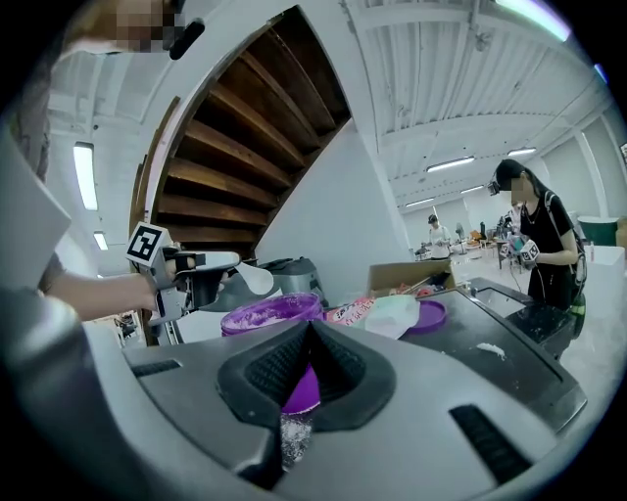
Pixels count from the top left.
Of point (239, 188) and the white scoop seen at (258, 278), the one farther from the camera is point (239, 188).
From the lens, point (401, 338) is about 287 millimeters away.
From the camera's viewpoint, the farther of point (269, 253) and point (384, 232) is point (269, 253).
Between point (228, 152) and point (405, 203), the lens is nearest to point (228, 152).
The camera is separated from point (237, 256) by 250 millimeters.
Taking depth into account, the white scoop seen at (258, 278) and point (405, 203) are 4681 millimeters apart.
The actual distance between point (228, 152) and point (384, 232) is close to 1484 millimeters.
